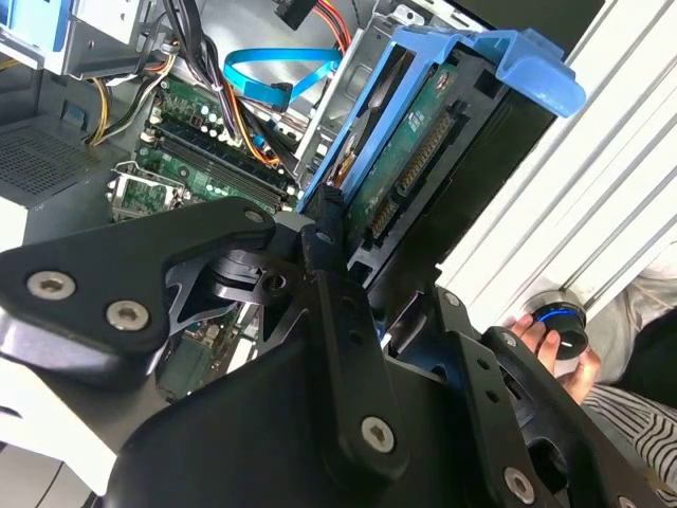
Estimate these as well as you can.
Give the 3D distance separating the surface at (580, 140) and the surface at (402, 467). ~0.437 m
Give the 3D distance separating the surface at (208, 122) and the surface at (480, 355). ~0.369 m
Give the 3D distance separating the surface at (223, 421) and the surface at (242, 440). ~0.004 m
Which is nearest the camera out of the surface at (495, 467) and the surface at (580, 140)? the surface at (495, 467)
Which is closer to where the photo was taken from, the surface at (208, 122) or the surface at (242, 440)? the surface at (242, 440)
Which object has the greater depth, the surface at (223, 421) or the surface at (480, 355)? the surface at (480, 355)
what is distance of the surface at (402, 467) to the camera ~0.060 m
